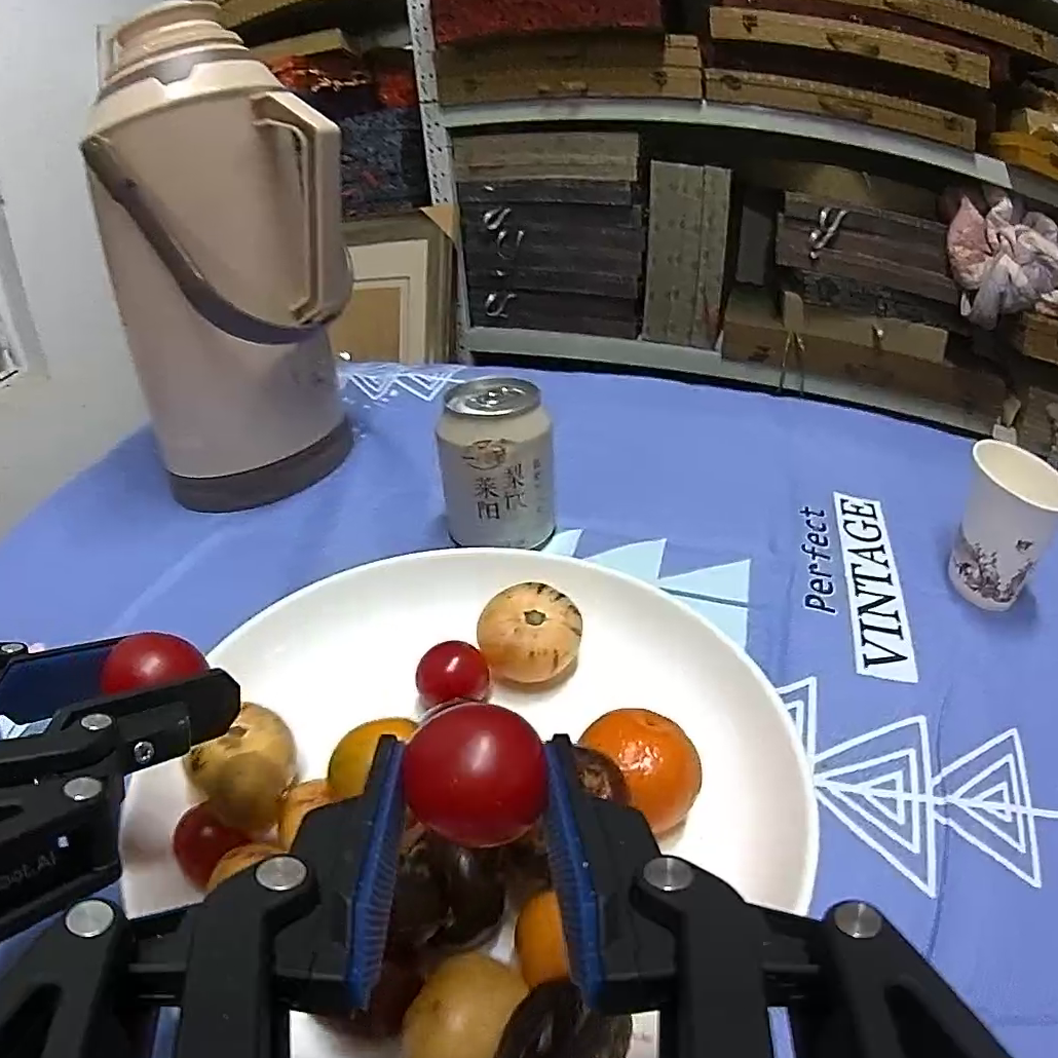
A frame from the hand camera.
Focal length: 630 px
If a point cloud filter discards everything nearer than a cutoff distance, which of the tomato at 477,764 or the beige thermos jug could survive while the other is cut?
the beige thermos jug
Would the white plate at 334,652 mostly fit inside a crop of the image's left half?
yes
Scanning the photo from top to bottom, which of the tomato at 477,764 or the beige thermos jug would you reach last?
the tomato
To reach the beige thermos jug from the image centre, should the gripper move away from or towards the image's right edge?
away from
A tray lid slides in from the camera's right side. Which is hidden last: the tomato at 477,764 or the beige thermos jug?
the beige thermos jug
